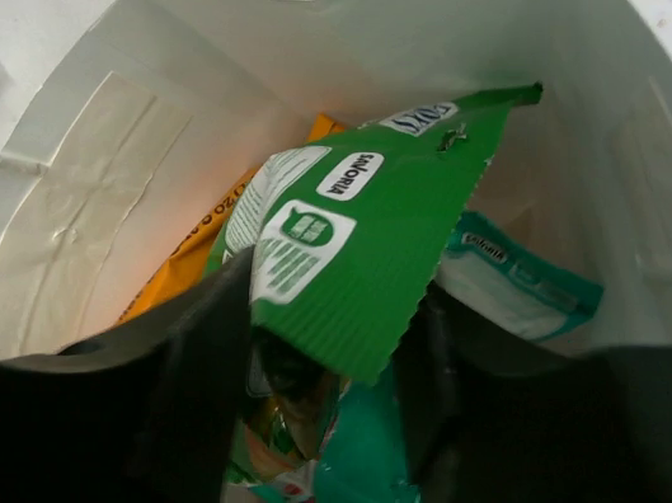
L/R offset to the sticker at (357, 169) from the tips? Answer in meters. A rough figure will do. Answer: I'd say 0.01 meters to the right.
Distance of the sticker at (357, 169) from the lens? Answer in meters. A rough figure will do. Answer: Its depth is about 0.13 meters.
